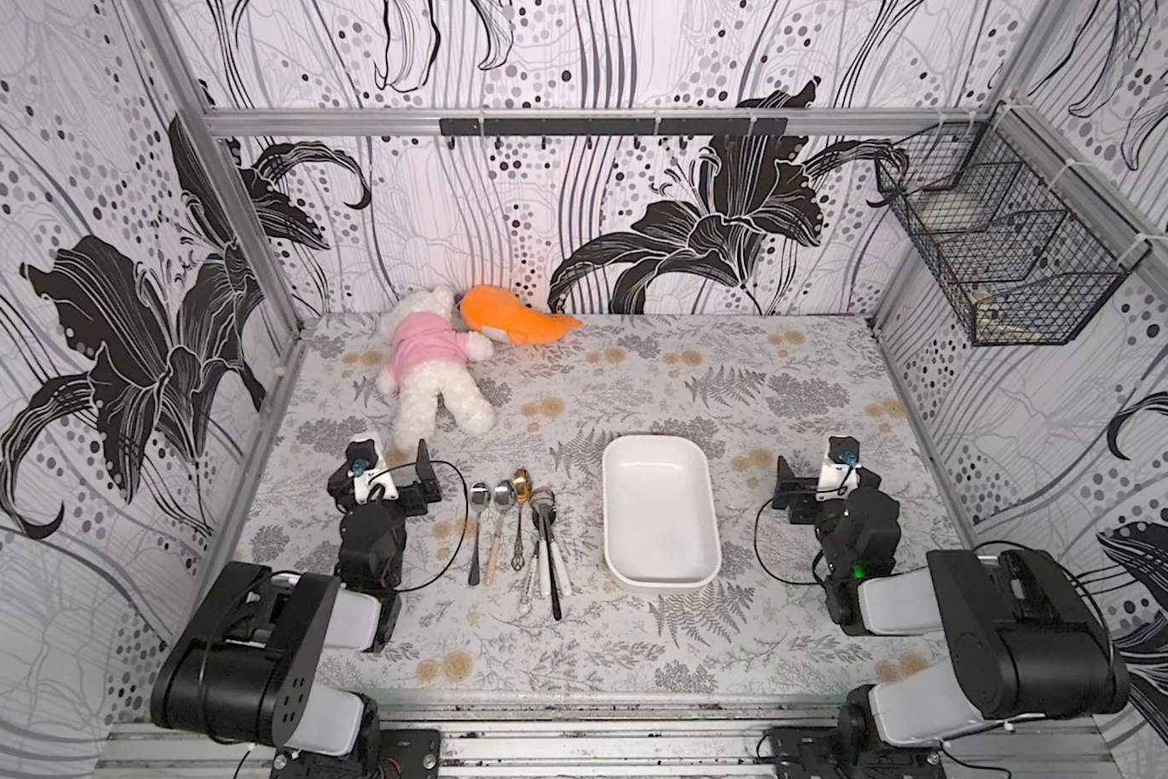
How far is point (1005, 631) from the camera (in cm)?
46.7
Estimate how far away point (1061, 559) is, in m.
0.832
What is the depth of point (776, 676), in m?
0.818
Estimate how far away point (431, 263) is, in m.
1.174
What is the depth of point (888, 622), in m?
0.643
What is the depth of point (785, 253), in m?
1.167
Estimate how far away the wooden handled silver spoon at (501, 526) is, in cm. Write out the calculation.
Physical size ≈ 14.5 cm
Edges: (496, 574), (506, 479)
Size in pixels = √((506 - 496)² + (574 - 479)²) = 96 px
Focal length ≈ 620 px
Depth = focal length × physical size / size in pixels = 620 × 14.5 / 96 = 93.6 cm
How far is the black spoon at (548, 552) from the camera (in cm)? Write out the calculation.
Physical size ≈ 19.8 cm
Edges: (542, 489), (553, 616)
Size in pixels = √((553 - 542)² + (616 - 489)²) = 127 px
Depth = focal length × physical size / size in pixels = 620 × 19.8 / 127 = 96.7 cm
